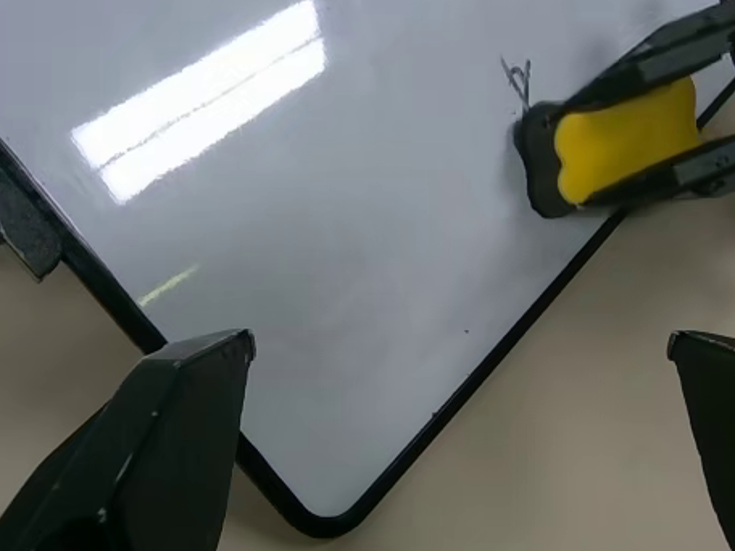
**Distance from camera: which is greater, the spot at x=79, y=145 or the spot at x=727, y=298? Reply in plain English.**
The more distant is the spot at x=727, y=298.

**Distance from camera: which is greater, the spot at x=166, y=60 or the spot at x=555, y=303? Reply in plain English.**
The more distant is the spot at x=555, y=303.

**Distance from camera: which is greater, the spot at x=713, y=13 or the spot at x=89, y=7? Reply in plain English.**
The more distant is the spot at x=713, y=13.

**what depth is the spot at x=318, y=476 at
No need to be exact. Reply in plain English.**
About 0.15 metres.

